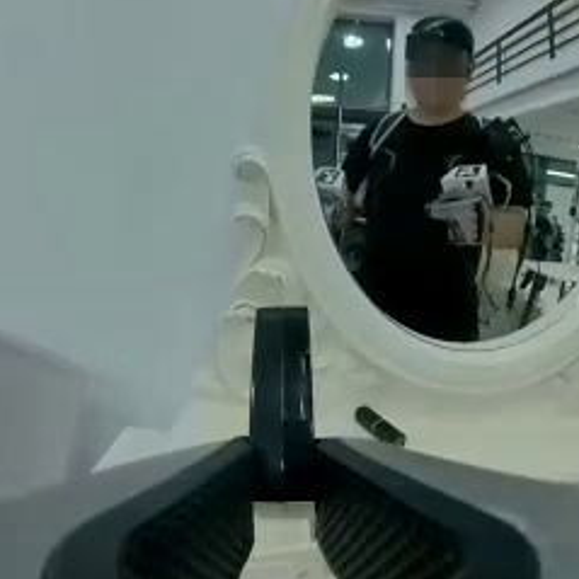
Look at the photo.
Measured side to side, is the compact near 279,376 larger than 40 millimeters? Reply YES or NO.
NO

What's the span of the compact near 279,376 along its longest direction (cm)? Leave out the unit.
6.4

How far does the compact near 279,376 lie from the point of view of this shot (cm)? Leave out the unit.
11.7

